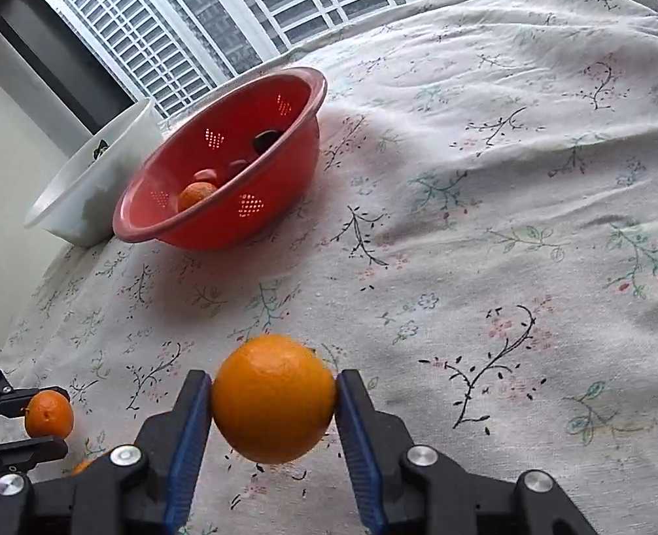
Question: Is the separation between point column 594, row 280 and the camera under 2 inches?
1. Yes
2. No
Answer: 2

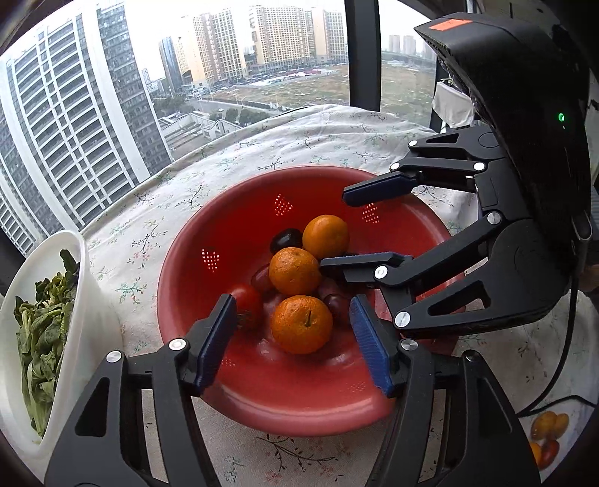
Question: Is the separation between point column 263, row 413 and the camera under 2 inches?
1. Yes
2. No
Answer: 2

